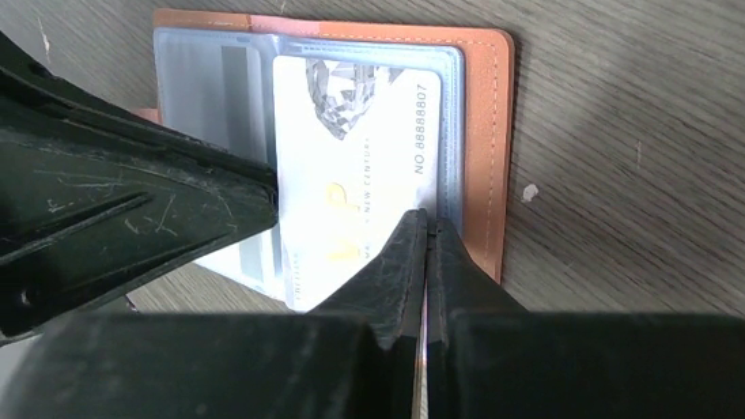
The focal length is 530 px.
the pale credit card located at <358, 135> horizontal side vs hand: left
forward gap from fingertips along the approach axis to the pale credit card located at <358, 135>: 0.020m
